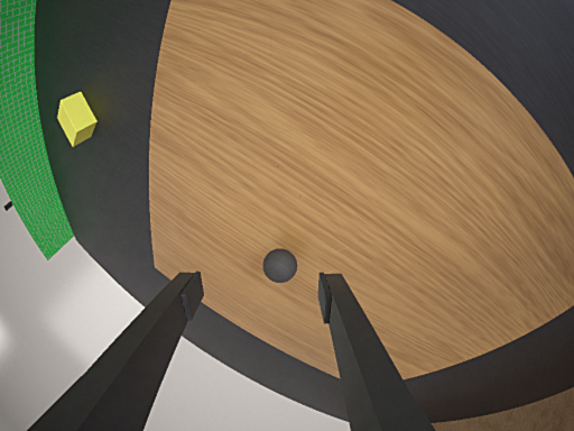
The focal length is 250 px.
distance between the spot at pixel (379, 57) and the ball at (279, 265) - 6in
distance between the block at (76, 118) and the spot at pixel (228, 241) - 8in
distance between the spot at pixel (193, 55) and the spot at pixel (440, 402) - 23in
distance between the spot at pixel (244, 324) and the spot at pixel (178, 134) - 11in
the spot at pixel (238, 290) depth from viewpoint - 11in
closer to viewer the block at (76, 118) vs the spot at pixel (379, 57) - the spot at pixel (379, 57)
camera-to-spot at pixel (244, 324) distance - 13in
the ball at (279, 265) camera distance - 7in
